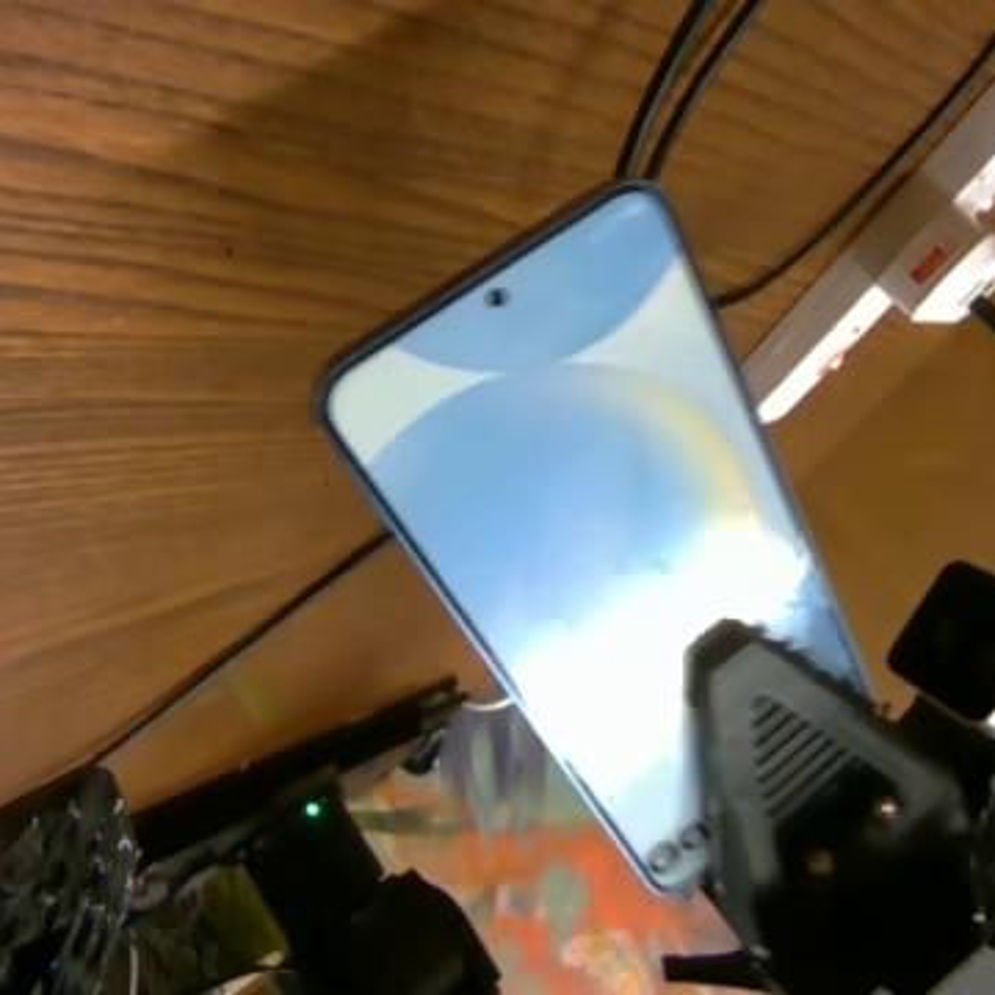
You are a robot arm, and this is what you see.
1. If you read the photo like a line of English text, does the white power strip located at (924, 261) come before or after the middle?
After
2. To move the white power strip located at (924, 261) toward the frame edge it is already nearest, should the wrist yaw right or left?
Left
3. Which of the white power strip located at (924, 261) or the phone located at (545, 429) has the larger y coordinate if y increases upward in the image?
The white power strip
